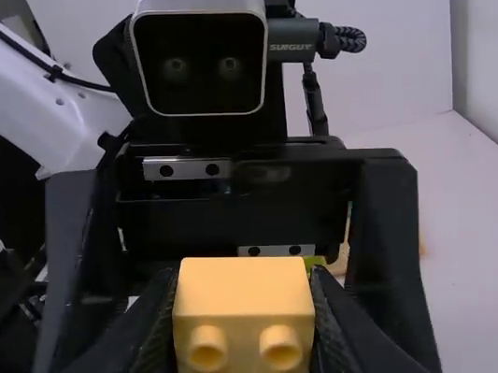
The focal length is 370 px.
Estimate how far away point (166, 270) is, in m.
0.089
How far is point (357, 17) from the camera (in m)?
0.696
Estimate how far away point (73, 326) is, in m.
0.101
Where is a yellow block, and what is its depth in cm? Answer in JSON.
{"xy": [243, 290], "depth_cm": 8.4}
